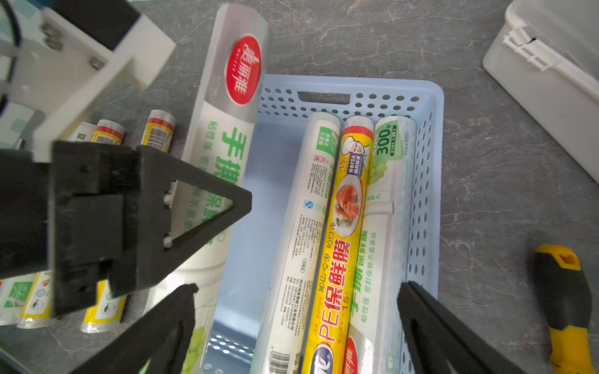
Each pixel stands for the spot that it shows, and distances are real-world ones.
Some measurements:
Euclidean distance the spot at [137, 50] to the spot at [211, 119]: 51 mm.
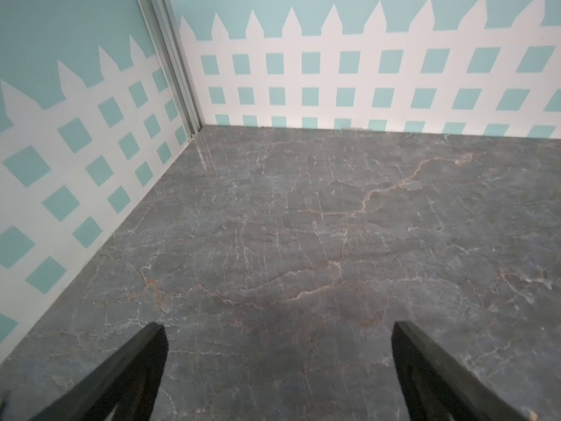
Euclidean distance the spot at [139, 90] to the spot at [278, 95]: 230 mm.
